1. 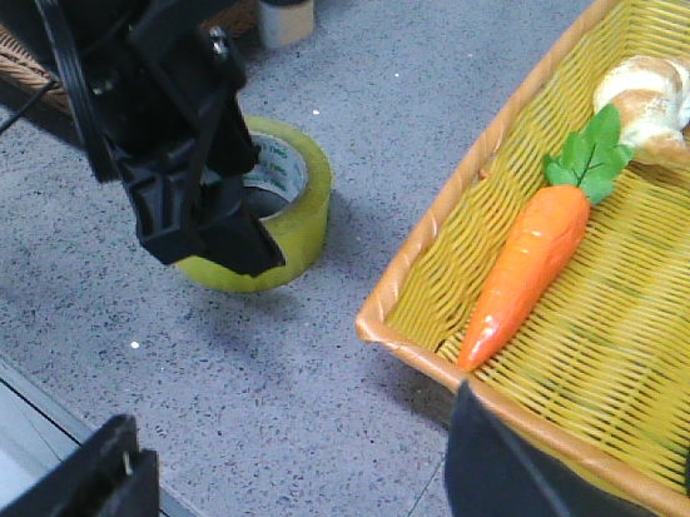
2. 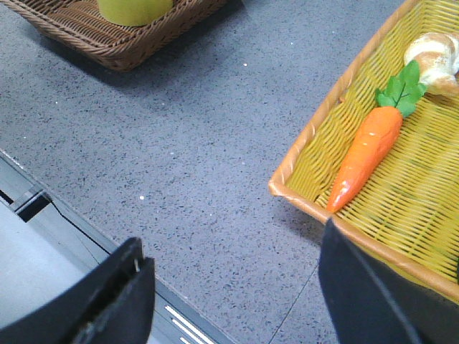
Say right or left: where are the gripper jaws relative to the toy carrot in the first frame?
left
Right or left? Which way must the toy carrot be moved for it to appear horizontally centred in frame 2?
left
